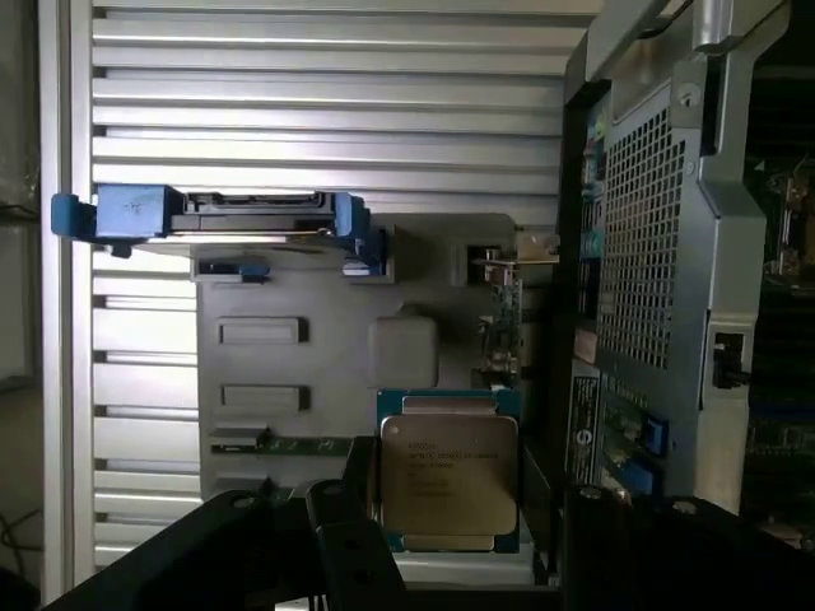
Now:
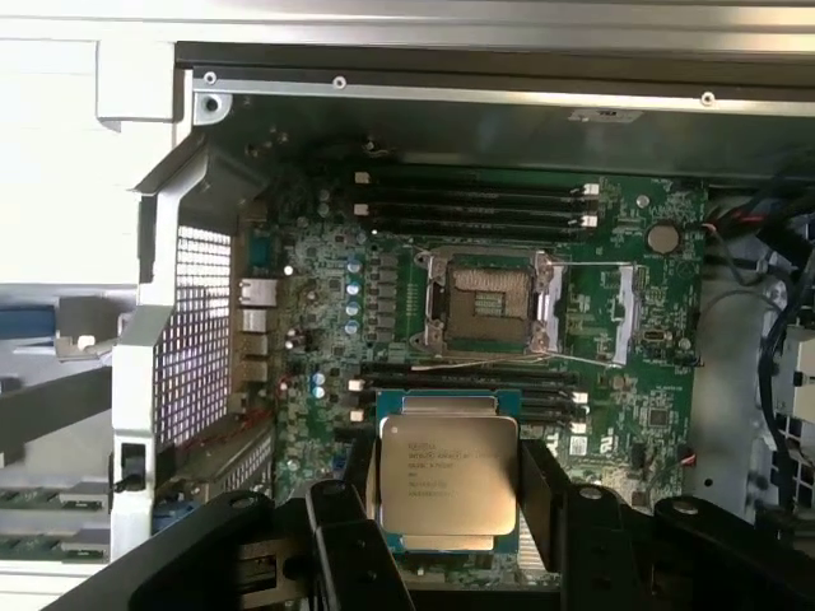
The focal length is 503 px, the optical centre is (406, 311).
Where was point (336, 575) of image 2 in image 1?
on the gripper
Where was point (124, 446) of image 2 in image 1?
[718, 336]
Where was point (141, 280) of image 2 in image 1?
[702, 153]
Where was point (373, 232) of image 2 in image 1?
hidden
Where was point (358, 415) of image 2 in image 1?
hidden
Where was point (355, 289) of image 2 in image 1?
hidden
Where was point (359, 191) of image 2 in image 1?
hidden
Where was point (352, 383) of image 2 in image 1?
hidden
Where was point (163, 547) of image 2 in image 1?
on the gripper
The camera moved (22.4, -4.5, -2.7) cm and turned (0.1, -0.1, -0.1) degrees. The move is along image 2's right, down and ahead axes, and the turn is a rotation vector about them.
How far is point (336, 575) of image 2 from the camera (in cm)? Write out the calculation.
In image 1: it moves with the camera, so can't triangulate
Estimated depth ≈ 7.3 cm
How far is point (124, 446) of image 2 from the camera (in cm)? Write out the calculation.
In image 1: (718, 336)
Lens distortion: small
With the camera's turn undone = (718, 336) rotated by (-0.1, 0.1, 0.1) degrees = (719, 337)
Shift in x = 719 - 124 = 595 px
Pixels from centre = 719 - 406 = 313 px
Depth = (focal length × move right - pixels from centre × move ahead) / shift = (503 × 22.4 - 313 × (-2.7)) / 595 = (11267.2 - (-845.1)) / 595 = 12112.3 / 595 = 20.4 cm
